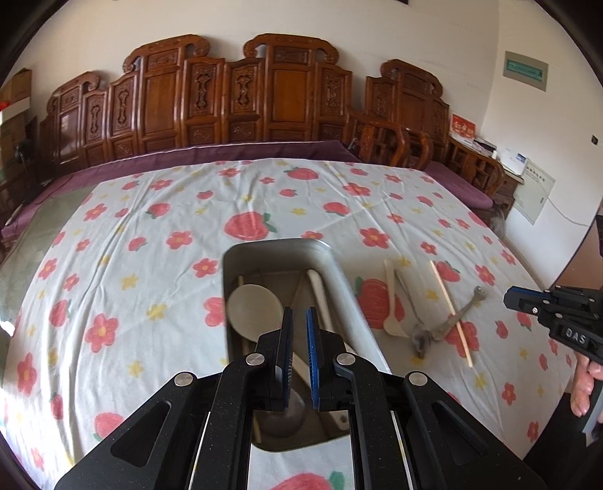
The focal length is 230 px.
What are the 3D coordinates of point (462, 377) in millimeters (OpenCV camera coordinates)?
(197, 146, 202)

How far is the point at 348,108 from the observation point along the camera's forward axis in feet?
3.588

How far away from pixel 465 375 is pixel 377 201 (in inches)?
15.23

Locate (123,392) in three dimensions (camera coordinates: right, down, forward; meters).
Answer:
(-0.180, 0.138, 0.152)

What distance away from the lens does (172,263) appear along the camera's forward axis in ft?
0.950

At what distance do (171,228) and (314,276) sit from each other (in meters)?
0.253

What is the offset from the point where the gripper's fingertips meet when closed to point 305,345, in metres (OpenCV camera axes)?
(0.004, 0.057, 0.098)

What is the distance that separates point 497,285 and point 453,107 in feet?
5.419

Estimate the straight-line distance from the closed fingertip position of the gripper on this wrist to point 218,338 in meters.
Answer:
0.136

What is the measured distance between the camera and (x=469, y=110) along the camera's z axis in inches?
47.55

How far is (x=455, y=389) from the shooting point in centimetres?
19.1

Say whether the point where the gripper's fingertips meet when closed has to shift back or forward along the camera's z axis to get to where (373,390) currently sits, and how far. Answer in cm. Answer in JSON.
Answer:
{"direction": "back", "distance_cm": 6.8}

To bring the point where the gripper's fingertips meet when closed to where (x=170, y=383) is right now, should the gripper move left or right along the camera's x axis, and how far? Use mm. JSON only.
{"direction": "left", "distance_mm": 45}

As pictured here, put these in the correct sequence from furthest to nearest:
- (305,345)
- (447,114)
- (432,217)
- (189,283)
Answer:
1. (447,114)
2. (432,217)
3. (189,283)
4. (305,345)

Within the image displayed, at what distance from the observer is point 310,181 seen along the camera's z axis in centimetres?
51.4

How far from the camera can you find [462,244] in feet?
1.336

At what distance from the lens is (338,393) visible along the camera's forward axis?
0.225 ft

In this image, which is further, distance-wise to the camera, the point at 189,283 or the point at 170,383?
the point at 189,283

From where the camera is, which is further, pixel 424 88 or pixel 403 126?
pixel 424 88

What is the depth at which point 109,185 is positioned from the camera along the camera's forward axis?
0.453m

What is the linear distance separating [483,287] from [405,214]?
0.227 m

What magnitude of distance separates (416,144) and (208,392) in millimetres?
1078

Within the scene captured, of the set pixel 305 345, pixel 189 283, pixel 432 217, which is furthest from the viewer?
pixel 432 217

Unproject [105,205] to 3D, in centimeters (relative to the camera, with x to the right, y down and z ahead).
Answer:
(-45.2, -11.8, 38.3)

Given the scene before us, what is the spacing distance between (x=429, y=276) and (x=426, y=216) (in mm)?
209

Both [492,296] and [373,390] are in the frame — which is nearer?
[373,390]

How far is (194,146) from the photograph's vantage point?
103.6 cm
